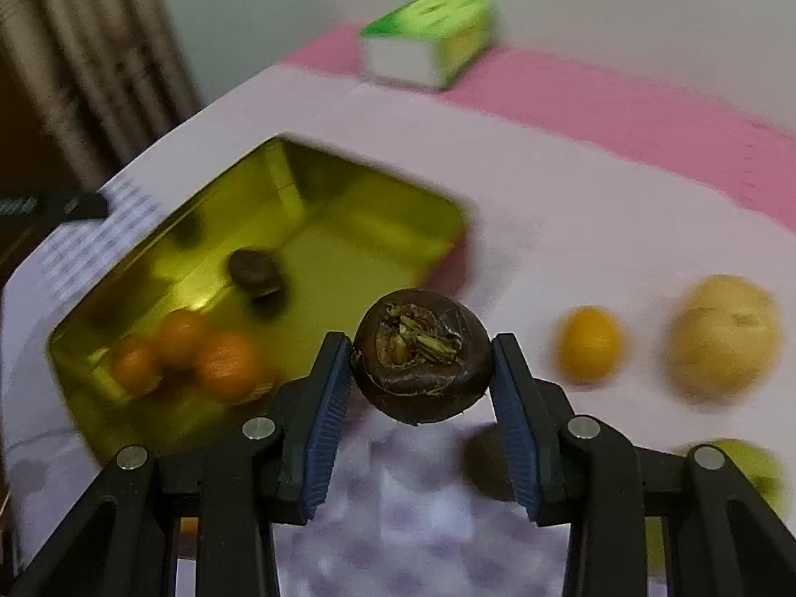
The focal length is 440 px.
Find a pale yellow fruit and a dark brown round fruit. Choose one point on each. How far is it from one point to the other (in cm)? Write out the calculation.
Pale yellow fruit: pixel (723, 338), depth ≈ 16.3 cm
Dark brown round fruit: pixel (420, 370), depth ≈ 10.2 cm
Difference across the image ≈ 14.2 cm
Depth difference = 16.3 - 10.2 = 6.1 cm
Total distance = sqrt(difference across the image^2 + depth difference^2) = sqrt(14.2^2 + 6.1^2) = 15.5 cm
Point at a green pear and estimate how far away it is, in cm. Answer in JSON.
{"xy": [755, 469], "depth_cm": 11.0}
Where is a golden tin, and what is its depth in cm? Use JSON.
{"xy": [366, 172], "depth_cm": 27.5}
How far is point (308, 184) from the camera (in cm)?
33.2
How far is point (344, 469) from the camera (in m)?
0.191
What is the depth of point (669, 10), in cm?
33.4
